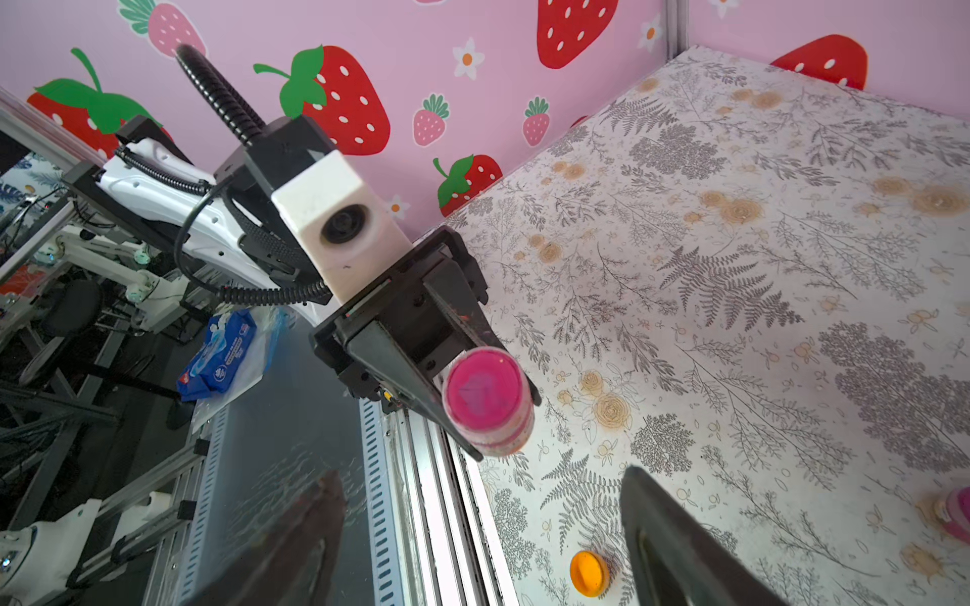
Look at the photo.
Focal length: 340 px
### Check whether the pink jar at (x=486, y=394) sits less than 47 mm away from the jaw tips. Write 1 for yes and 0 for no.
1

